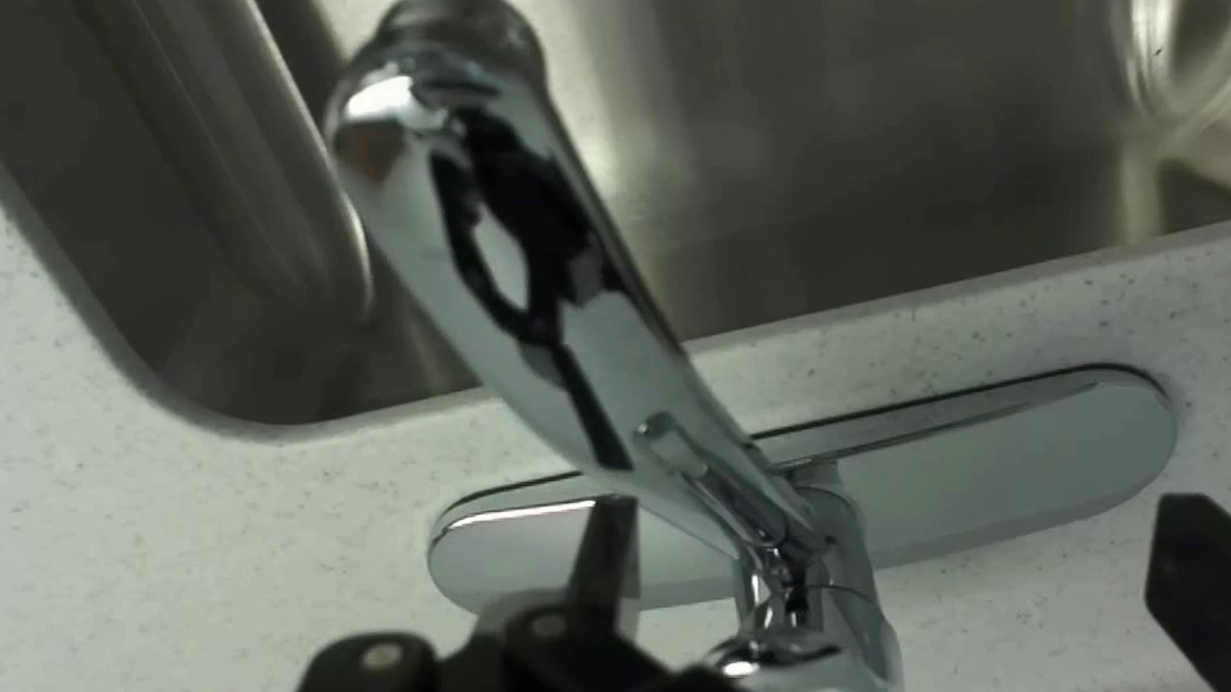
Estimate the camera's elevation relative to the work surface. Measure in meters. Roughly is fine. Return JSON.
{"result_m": 0.25}
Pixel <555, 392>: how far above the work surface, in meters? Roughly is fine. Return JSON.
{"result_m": 0.14}
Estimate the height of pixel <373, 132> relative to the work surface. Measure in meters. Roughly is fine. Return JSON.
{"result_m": 0.15}
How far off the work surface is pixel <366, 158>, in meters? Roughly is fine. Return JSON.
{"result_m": 0.15}
